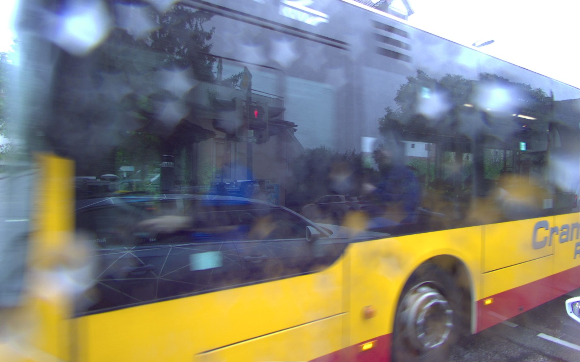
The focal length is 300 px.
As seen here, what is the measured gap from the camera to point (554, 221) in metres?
3.21

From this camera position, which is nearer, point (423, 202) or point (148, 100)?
point (148, 100)

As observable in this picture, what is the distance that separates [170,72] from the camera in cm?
108

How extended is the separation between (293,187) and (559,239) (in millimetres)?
3285

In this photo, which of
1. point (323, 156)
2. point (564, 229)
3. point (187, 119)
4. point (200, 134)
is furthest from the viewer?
point (564, 229)

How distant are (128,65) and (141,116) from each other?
434 millimetres

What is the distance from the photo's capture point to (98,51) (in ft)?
4.32

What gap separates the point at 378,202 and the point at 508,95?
1.94 m

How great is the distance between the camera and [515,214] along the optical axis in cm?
313

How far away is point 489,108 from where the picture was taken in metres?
2.74

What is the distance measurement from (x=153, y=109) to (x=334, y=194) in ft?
4.52

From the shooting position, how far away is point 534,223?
10.2ft

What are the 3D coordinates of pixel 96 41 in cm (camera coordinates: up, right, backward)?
(60, -86, -131)

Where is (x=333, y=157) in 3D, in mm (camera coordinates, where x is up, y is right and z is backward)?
(154, 253, -1852)

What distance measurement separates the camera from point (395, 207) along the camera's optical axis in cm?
234

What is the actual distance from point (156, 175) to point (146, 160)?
0.84 feet

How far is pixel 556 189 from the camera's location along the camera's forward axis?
3470 millimetres

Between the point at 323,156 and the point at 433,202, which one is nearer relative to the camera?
the point at 323,156

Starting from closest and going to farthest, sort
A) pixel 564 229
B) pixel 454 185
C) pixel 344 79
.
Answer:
pixel 344 79, pixel 564 229, pixel 454 185

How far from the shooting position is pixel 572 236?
3.56 m

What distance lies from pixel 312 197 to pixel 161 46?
3.67ft

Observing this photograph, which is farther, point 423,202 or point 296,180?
point 423,202

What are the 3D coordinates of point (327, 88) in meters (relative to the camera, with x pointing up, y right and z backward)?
(0.57, 0.22, -1.85)
